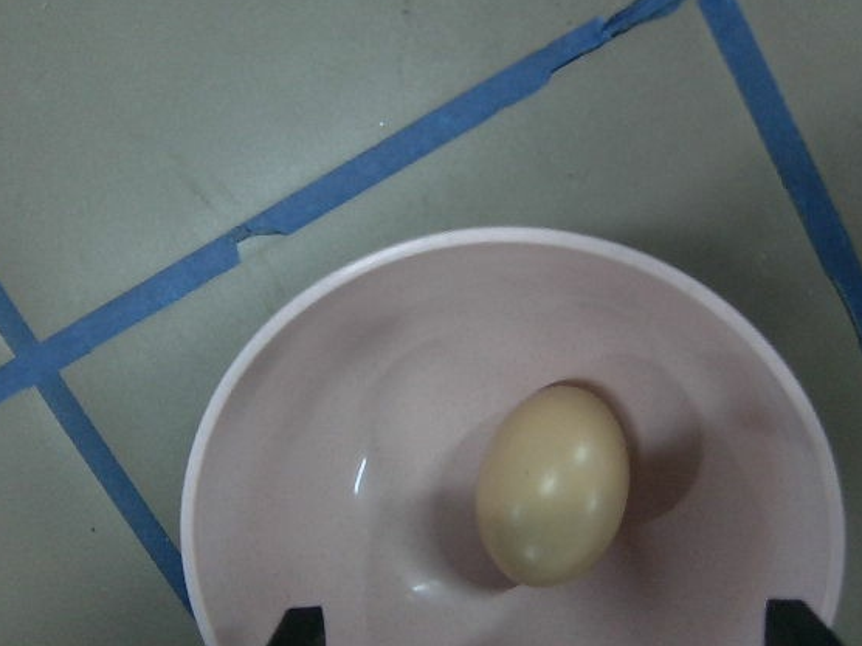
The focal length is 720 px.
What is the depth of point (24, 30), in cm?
21.0
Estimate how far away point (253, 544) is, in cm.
18.7
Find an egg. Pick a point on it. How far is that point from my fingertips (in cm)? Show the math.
Where the fingertips would meet: at (539, 622), depth ~ 16.0 cm
Egg: at (557, 463), depth ~ 19.5 cm
Ahead = object depth - fingertip depth = 19.5 - 16.0 = 3.5 cm
Right of the fingertips ~ 0.8 cm
Down from the fingertips ~ -3.1 cm
Straight-line distance = sqrt(ahead**2 + right**2 + down**2) = sqrt(3.5**2 + 0.8**2 + (-3.1)**2) = 4.7 cm
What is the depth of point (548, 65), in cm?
20.5
